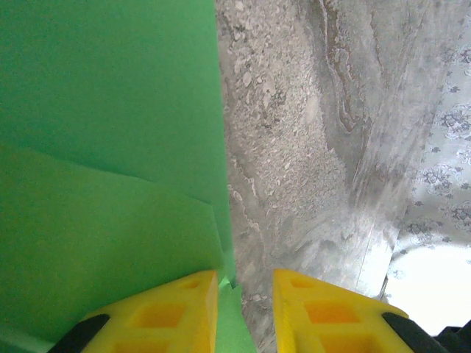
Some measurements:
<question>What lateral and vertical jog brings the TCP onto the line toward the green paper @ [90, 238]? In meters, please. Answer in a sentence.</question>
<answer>Shift 0.032 m to the left and 0.034 m up.</answer>
